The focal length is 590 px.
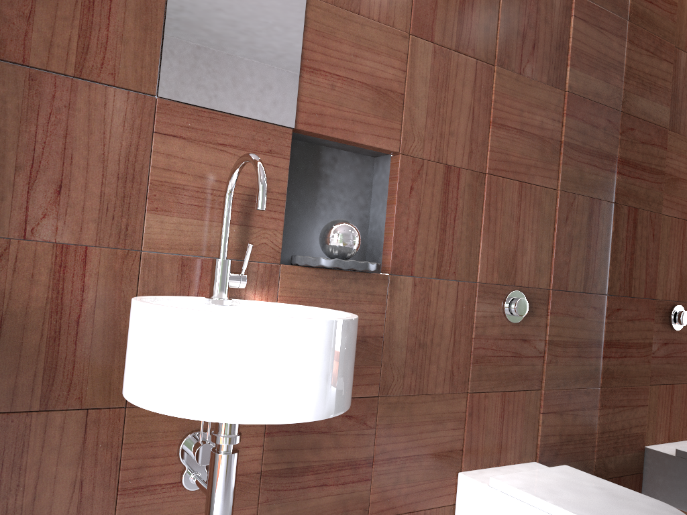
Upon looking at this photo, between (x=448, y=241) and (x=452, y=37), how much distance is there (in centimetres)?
56

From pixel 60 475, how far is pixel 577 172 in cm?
168

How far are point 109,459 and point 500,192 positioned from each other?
4.08 feet

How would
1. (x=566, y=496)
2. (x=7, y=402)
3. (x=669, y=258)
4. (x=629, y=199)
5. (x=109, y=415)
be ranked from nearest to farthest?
1. (x=7, y=402)
2. (x=109, y=415)
3. (x=566, y=496)
4. (x=669, y=258)
5. (x=629, y=199)

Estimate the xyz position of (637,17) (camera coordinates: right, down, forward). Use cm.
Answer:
(101, -82, 204)

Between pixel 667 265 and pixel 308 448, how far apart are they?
1266mm

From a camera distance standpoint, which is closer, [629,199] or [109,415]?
[109,415]

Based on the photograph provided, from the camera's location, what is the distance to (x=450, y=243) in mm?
1661

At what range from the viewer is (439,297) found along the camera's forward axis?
164 centimetres

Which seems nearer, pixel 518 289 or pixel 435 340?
pixel 435 340

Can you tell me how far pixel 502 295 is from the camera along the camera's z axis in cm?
177

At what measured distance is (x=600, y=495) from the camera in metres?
1.53

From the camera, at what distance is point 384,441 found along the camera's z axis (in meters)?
1.55

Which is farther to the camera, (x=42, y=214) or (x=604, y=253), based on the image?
(x=604, y=253)

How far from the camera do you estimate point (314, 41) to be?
142 cm

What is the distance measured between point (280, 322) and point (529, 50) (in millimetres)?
1323

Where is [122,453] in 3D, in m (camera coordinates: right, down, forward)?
(-0.45, 0.40, 1.20)

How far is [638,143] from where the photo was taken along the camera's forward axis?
1.99 metres

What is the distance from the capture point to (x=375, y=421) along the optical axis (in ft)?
5.04

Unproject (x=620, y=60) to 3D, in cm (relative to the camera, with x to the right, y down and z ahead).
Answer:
(95, -68, 204)

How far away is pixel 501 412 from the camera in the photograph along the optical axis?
1.78 m

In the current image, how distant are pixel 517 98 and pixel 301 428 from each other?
3.75 ft

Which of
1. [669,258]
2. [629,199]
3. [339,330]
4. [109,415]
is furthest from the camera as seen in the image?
[629,199]
